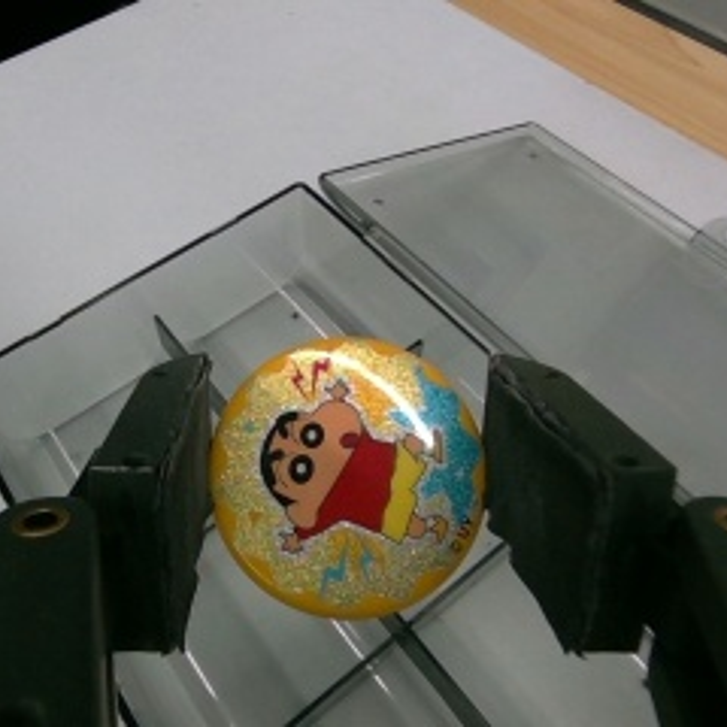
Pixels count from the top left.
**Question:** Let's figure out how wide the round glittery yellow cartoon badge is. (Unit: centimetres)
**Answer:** Around 3.6 centimeters, I'd say.

